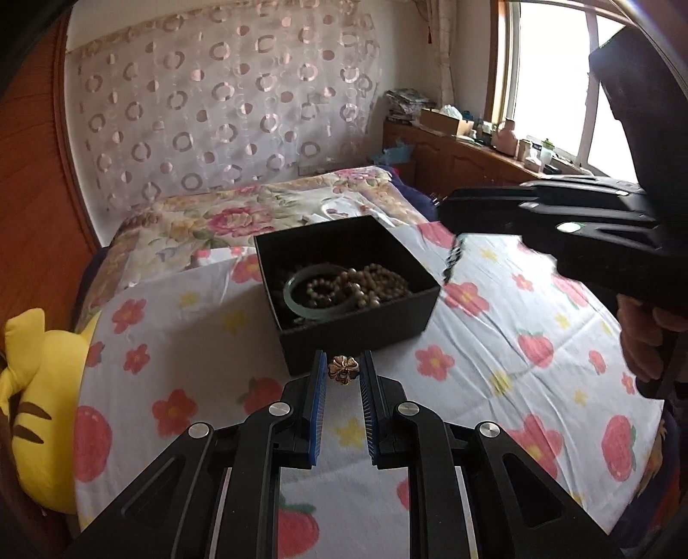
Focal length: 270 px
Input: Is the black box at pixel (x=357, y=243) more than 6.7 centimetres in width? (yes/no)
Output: yes
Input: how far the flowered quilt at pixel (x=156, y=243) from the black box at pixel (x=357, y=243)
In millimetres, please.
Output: 871
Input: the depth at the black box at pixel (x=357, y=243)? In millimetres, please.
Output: 286
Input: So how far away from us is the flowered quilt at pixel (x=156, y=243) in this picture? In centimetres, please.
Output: 78.4
